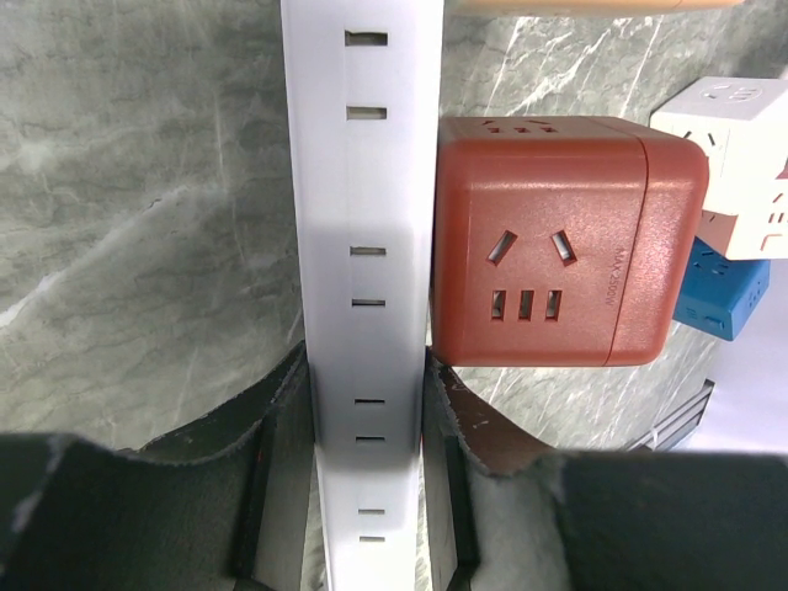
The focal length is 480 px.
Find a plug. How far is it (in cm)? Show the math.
Location: (568, 216)
Edge pixels: (434, 241), (691, 241)
Apparent size = 691 − 434 = 257 px
True size ≈ 5.9 cm
Distance = focal length × true size / apparent size = 480 × 5.9 / 257 = 11.0 cm
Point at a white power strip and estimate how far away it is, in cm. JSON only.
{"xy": [362, 58], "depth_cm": 9.2}
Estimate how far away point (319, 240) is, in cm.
10.9
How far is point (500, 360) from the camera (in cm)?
12.3
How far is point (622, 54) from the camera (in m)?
0.253
